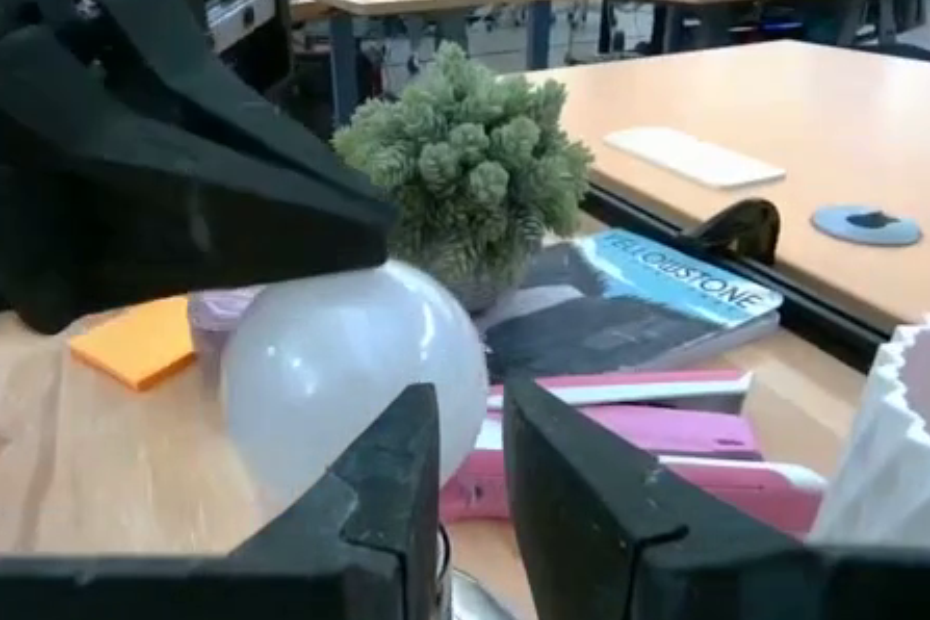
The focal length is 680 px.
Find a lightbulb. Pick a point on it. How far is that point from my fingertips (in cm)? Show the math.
Where the fingertips would meet: at (467, 420), depth ≈ 10.9 cm
Lightbulb: at (354, 333), depth ≈ 13.3 cm
Forward = object depth − fingertip depth = 13.3 − 10.9 = 2.4 cm
Right of the fingertips ≈ -2.0 cm
Down from the fingertips ≈ -1.3 cm
Total distance = √(forward² + right² + down²) = √(2.4² + (-2.0)² + (-1.3)²) = 3.4 cm
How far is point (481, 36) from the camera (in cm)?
343.7
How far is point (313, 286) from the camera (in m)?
0.140
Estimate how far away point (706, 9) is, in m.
2.396
